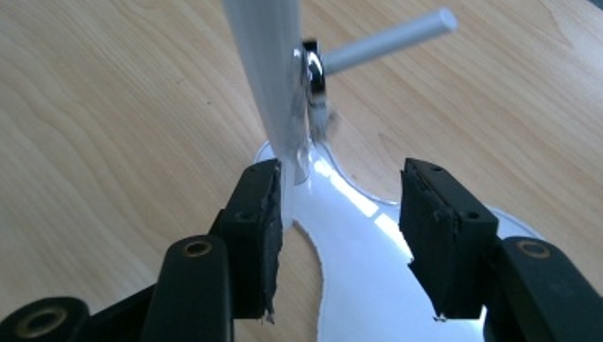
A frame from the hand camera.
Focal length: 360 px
Looking at this photo, would you say the spot at (436, 183) is nearer to the camera than the spot at (296, 153)? Write 1 for yes and 0 for no. -> 1
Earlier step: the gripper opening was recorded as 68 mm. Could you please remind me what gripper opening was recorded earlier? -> The recorded gripper opening was 68 mm.
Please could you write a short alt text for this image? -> A white stand with a post and peg on a wood-grain surface, seen between black gripper jaws.
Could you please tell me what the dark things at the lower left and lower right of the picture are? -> Black gripper jaws
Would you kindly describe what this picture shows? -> Two black gripper jaws are open in front of a white stand with an upright post and a side peg, set on a light wood-grain surface.
